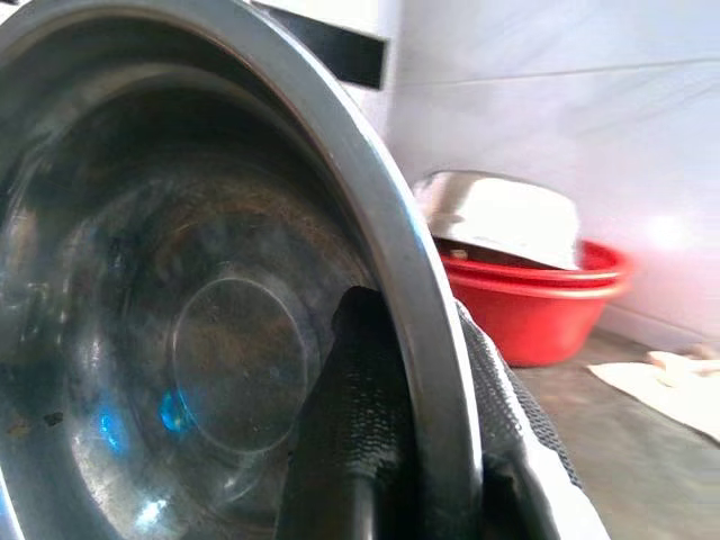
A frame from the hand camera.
1. Guess how far the surface at (167, 298) is from the lens. I need it in m.
0.134 m.
2. Camera-to-surface at (612, 416) range? I need it in m.
0.374 m.
3. Find the depth of the surface at (439, 110). I need it in m.
0.806 m.
4. I want to know how far the surface at (165, 438) is from the camera. I need it in m.
0.134 m.
